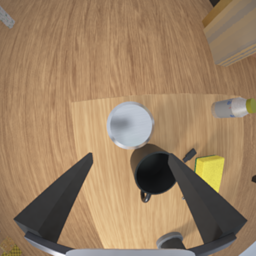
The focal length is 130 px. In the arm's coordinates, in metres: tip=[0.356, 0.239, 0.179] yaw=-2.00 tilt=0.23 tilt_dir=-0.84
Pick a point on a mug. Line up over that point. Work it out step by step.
Mug: pixel (151, 170)
Spot straight below the gripper: (126, 144)
Offset right in the image: about 0.058 m
Offset up in the image: about -0.059 m
Image right, in the arm's axes = (cos(yaw), sin(yaw)) = (cos(-2.00), sin(-2.00)) = (-0.416, -0.909)
Image up, in the arm's axes = (-sin(yaw), cos(yaw)) = (0.909, -0.416)
Move = offset right * image right + offset up * image up = 0.058 * (-0.416, -0.909) + (-0.059) * (0.909, -0.416) = (-0.078, -0.028) m
Target = tip + move = (0.356, 0.239) + (-0.078, -0.028) = (0.278, 0.211) m
Distance to move = sqrt((-0.078)^2 + (-0.028)^2) = 0.083 m
Lined up before the move (within 0.02 m)? 0.083 >= 0.02, so no
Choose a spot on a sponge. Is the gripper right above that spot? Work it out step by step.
Sponge: pixel (210, 169)
Spot straight below the gripper: (126, 144)
Offset right in the image: about 0.197 m
Offset up in the image: about -0.060 m
Image right, in the arm's axes = (cos(yaw), sin(yaw)) = (cos(-2.00), sin(-2.00)) = (-0.416, -0.909)
Image up, in the arm's axes = (-sin(yaw), cos(yaw)) = (0.909, -0.416)
Move = offset right * image right + offset up * image up = 0.197 * (-0.416, -0.909) + (-0.060) * (0.909, -0.416) = (-0.136, -0.154) m
Target = tip + move = (0.356, 0.239) + (-0.136, -0.154) = (0.220, 0.085) m
Distance to move = sqrt((-0.136)^2 + (-0.154)^2) = 0.205 m
Lined up (within 0.02 m)? 0.205 >= 0.02, so no
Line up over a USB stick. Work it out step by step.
USB stick: pixel (189, 155)
Spot straight below the gripper: (126, 144)
Offset right in the image: about 0.150 m
Offset up in the image: about -0.027 m
Image right, in the arm's axes = (cos(yaw), sin(yaw)) = (cos(-2.00), sin(-2.00)) = (-0.416, -0.909)
Image up, in the arm's axes = (-sin(yaw), cos(yaw)) = (0.909, -0.416)
Move = offset right * image right + offset up * image up = 0.150 * (-0.416, -0.909) + (-0.027) * (0.909, -0.416) = (-0.087, -0.125) m
Target = tip + move = (0.356, 0.239) + (-0.087, -0.125) = (0.269, 0.114) m
Distance to move = sqrt((-0.087)^2 + (-0.125)^2) = 0.152 m
Lined up before the move (within 0.02 m)? 0.152 >= 0.02, so no
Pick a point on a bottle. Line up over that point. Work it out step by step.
Bottle: pixel (233, 107)
Spot straight below the gripper: (126, 144)
Offset right in the image: about 0.221 m
Offset up in the image: about 0.084 m
Image right, in the arm's axes = (cos(yaw), sin(yaw)) = (cos(-2.00), sin(-2.00)) = (-0.416, -0.909)
Image up, in the arm's axes = (-sin(yaw), cos(yaw)) = (0.909, -0.416)
Move = offset right * image right + offset up * image up = 0.221 * (-0.416, -0.909) + 0.084 * (0.909, -0.416) = (-0.016, -0.236) m
Target = tip + move = (0.356, 0.239) + (-0.016, -0.236) = (0.340, 0.003) m
Distance to move = sqrt((-0.016)^2 + (-0.236)^2) = 0.237 m
Lined up before the move (within 0.02 m)? 0.237 >= 0.02, so no
